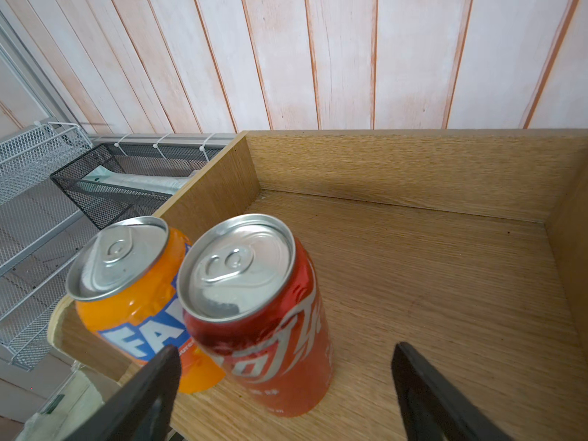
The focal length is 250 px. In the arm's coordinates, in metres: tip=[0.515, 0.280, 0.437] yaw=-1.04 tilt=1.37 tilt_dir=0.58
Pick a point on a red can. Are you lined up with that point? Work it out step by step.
Red can: pixel (254, 298)
Going straight down, the gripper lands at: (287, 369)
Offset right in the picture ~ -0.007 m
Offset up in the picture ~ 0.014 m
Picture right, in the arm's axes = (cos(yaw), sin(yaw)) = (cos(-1.04), sin(-1.04)) = (0.506, -0.862)
Picture up, in the arm's axes = (-sin(yaw), cos(yaw)) = (0.862, 0.506)
Move = offset right * picture right + offset up * picture up = -0.007 * (0.506, -0.862) + 0.014 * (0.862, 0.506) = (0.009, 0.013) m
New position = tip + move = (0.515, 0.280) + (0.009, 0.013) = (0.524, 0.293) m
Distance to move = sqrt(0.009**2 + 0.013**2) = 0.016 m
Lined up (within 0.02 m)? 0.016 < 0.02, so yes
